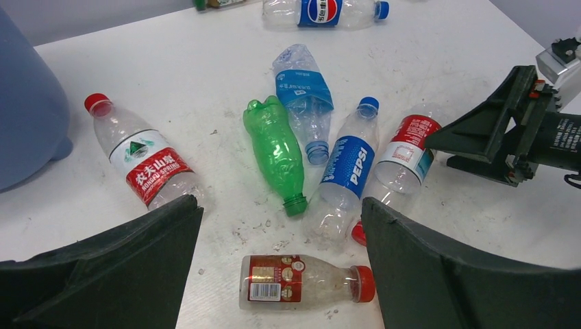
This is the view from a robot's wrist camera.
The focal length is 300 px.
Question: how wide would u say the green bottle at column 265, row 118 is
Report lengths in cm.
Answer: 5.8 cm

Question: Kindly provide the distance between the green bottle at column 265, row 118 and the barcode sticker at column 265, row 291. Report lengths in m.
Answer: 0.209 m

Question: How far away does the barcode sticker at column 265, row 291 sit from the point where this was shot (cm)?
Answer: 30.2 cm

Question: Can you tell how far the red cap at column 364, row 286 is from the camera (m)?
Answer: 0.325 m

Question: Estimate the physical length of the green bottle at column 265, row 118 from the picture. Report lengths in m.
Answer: 0.154 m

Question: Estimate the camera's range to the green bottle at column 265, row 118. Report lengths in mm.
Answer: 387 mm

